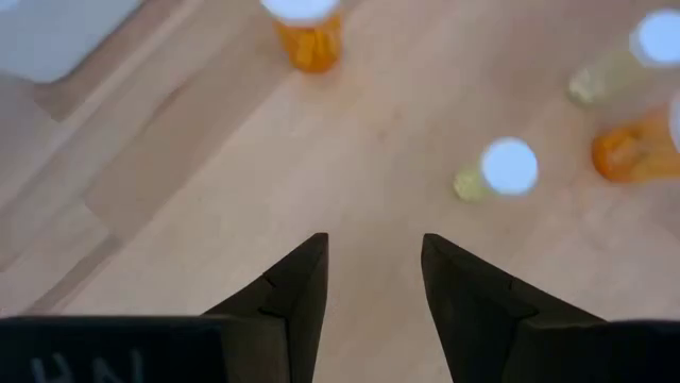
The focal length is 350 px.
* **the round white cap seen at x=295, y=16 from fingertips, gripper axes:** left 3.4 centimeters, up 8.1 centimeters and forward 9.4 centimeters
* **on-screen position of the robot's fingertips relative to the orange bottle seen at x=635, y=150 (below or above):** below
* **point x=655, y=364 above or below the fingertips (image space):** below
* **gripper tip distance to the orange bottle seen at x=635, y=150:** 19.8 centimeters
